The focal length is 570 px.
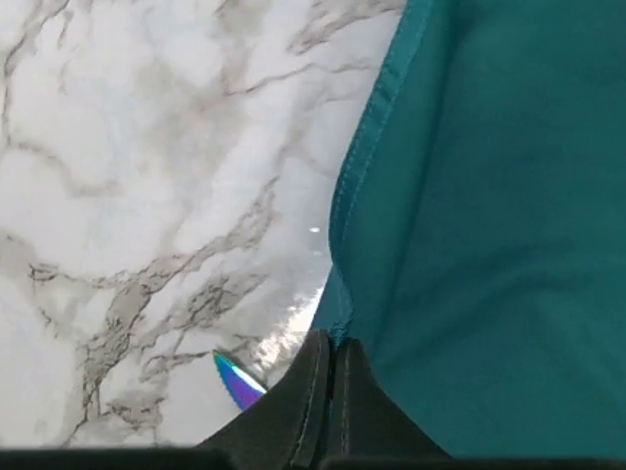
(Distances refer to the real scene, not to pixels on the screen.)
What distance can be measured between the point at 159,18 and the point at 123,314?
12.7 cm

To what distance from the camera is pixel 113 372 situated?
0.261 m

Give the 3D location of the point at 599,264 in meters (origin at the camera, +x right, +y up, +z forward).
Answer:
(0.114, -0.012, 0.217)

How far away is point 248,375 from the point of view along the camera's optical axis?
0.248m

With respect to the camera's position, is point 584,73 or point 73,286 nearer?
point 584,73

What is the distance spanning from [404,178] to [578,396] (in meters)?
0.113

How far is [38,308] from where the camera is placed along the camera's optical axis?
26.6 centimetres

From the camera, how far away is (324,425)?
0.086 meters

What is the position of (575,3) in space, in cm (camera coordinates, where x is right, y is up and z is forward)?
(9.9, 8.7, 21.3)

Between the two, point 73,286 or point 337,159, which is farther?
point 73,286

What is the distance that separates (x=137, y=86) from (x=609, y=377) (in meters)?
0.229

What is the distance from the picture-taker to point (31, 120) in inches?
10.32

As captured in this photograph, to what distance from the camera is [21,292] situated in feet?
0.876

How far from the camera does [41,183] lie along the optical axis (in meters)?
0.263

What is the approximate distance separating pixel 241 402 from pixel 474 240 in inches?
4.79

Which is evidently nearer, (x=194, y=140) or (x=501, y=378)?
(x=501, y=378)

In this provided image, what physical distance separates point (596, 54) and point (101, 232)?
0.216 m

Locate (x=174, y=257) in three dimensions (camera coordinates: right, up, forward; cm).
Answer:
(-5.9, -1.0, 25.3)

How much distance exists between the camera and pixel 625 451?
215 millimetres

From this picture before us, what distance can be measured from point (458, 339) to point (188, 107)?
0.485 ft

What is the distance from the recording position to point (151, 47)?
0.822ft
